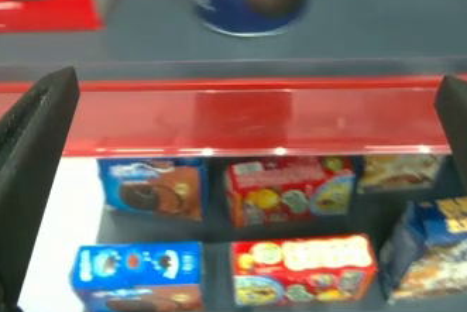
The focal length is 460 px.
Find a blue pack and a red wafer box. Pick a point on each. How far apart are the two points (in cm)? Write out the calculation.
Blue pack: at (137, 280), depth ≈ 46.4 cm
Red wafer box: at (312, 270), depth ≈ 47.0 cm
Difference in the image plane ≈ 17.8 cm
Depth difference = 47.0 - 46.4 = 0.6 cm
Distance = sqrt(difference in the image plane^2 + depth difference^2) = sqrt(17.8^2 + 0.6^2) = 17.8 cm
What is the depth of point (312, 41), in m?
0.227
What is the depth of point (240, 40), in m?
0.230
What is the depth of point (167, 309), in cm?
49.6
